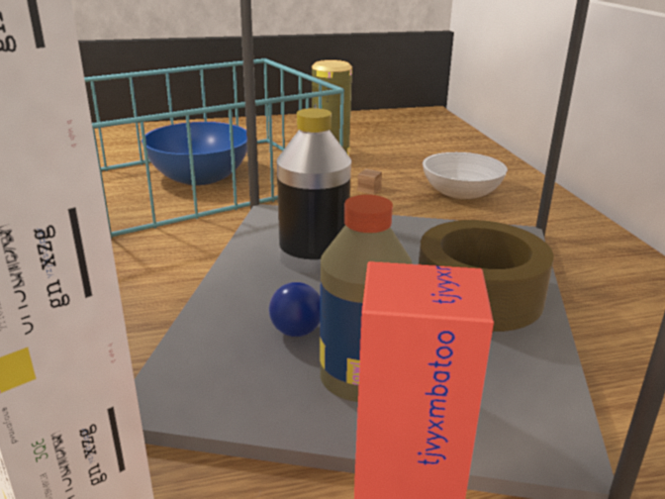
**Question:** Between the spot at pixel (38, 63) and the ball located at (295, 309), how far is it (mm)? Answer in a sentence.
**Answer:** A string stretched from the ball located at (295, 309) to the spot at pixel (38, 63) would measure 300 millimetres.

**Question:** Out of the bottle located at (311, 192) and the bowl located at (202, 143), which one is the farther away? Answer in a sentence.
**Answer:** Of the bottle located at (311, 192) and the bowl located at (202, 143), the one farther from the camera is the bowl.

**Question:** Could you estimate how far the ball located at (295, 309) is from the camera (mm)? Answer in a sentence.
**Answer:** In this image, the depth of the ball located at (295, 309) is roughly 475 millimetres.

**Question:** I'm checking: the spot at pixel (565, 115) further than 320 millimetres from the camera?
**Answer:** Yes

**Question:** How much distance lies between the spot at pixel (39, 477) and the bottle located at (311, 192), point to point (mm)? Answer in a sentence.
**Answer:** The 3D distance between the spot at pixel (39, 477) and the bottle located at (311, 192) comes to 341 millimetres.

